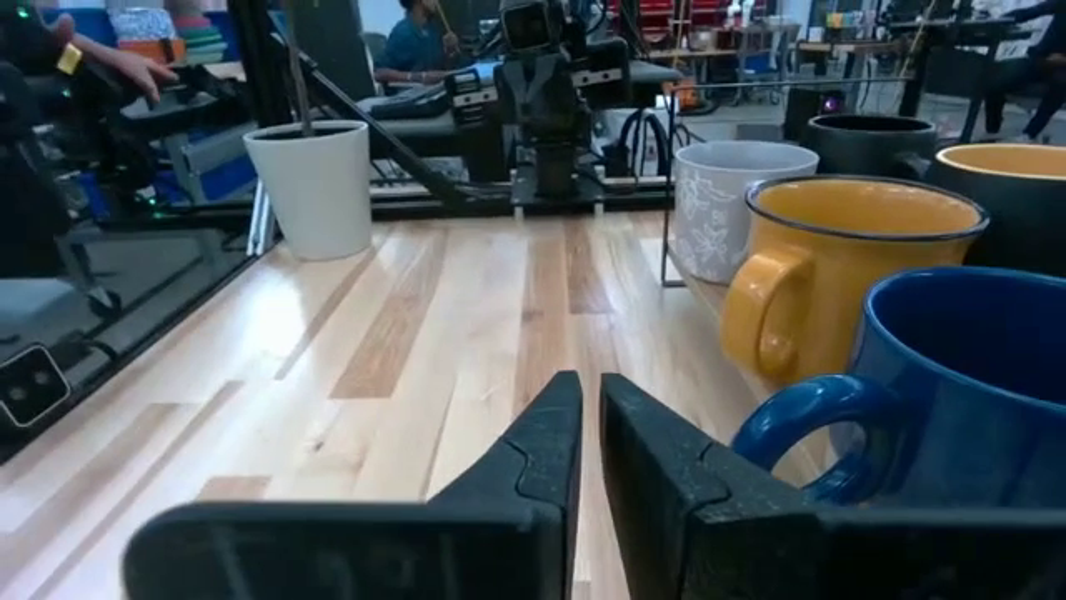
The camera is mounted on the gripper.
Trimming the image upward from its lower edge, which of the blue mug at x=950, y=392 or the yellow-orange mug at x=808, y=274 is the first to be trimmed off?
The blue mug.
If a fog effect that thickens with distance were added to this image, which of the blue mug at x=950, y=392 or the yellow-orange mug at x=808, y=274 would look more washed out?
The yellow-orange mug.
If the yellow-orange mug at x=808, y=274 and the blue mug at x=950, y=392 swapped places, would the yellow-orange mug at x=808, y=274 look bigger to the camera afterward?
Yes.
